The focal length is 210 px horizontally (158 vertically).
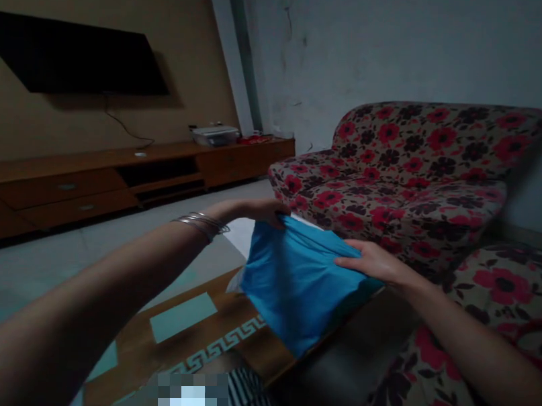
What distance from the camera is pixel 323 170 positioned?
50.72 inches

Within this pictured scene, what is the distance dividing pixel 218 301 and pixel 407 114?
1537 mm

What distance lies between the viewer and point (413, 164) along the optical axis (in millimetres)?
1085

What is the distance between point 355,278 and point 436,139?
1191 millimetres

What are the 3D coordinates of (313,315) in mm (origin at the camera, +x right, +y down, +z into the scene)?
(73, 263, 346)

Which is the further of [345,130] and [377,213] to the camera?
[345,130]

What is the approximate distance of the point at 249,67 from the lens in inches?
84.23

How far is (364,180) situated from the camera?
1.220 m

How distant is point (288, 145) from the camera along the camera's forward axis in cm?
231.0

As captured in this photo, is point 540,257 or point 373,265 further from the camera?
point 540,257

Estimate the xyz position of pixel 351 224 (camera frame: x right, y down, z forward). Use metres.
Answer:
(0.390, 0.140, 0.963)

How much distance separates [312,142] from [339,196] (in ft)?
4.042

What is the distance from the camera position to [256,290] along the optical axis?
48.0cm

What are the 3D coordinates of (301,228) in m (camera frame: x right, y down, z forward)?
(0.056, 0.061, 0.374)

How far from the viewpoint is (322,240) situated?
13.39 inches

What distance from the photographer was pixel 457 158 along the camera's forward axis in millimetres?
905

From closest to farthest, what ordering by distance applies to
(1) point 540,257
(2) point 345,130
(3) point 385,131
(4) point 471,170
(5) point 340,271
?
(5) point 340,271, (1) point 540,257, (4) point 471,170, (3) point 385,131, (2) point 345,130

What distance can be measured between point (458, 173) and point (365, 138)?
0.634 meters

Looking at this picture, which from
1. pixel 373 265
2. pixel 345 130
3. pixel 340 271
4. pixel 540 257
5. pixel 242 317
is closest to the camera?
pixel 373 265

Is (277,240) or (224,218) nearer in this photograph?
(224,218)

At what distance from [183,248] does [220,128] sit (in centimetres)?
228.2

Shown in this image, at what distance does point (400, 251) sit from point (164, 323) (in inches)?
34.01

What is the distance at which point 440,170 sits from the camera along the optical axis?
0.989 metres
